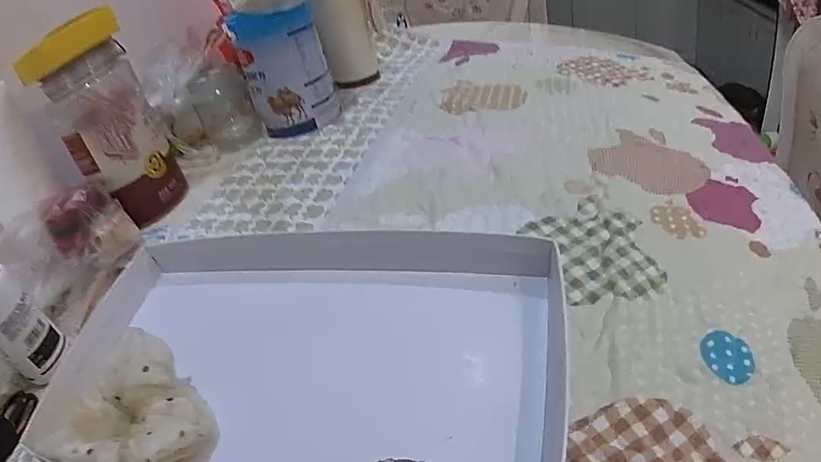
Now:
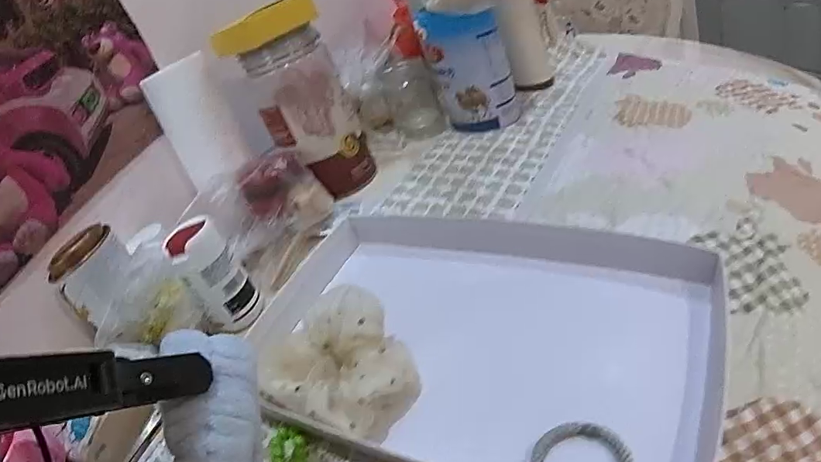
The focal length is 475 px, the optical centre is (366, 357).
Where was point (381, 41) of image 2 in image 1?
[198, 49]
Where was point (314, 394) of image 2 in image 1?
[104, 457]
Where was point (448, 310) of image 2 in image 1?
[247, 340]
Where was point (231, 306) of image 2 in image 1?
[35, 359]
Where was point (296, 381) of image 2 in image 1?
[88, 443]
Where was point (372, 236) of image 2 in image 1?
[172, 264]
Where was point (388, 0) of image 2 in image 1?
[212, 5]
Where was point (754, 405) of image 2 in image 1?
[609, 409]
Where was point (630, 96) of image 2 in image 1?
[461, 82]
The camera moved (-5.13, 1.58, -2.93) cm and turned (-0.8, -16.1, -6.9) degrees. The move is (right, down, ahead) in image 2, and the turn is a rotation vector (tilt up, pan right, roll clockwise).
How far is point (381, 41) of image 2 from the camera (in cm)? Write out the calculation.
Match in image 1: (198, 49)
Lens distortion: too large to triangulate
Depth by eye ≈ 60.0 cm
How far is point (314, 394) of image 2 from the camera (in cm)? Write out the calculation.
Match in image 1: (104, 457)
Lens distortion: too large to triangulate
Depth by eye ≈ 30.4 cm
